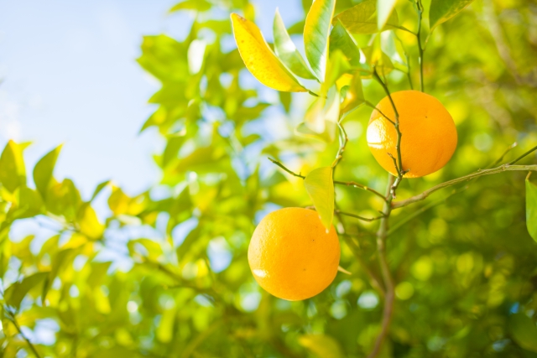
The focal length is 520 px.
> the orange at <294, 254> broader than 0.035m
Yes.
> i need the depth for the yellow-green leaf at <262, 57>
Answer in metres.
Somewhere near 0.412m.
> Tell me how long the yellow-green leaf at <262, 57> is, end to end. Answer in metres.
0.076m.
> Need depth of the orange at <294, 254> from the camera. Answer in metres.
It's about 0.414m away.
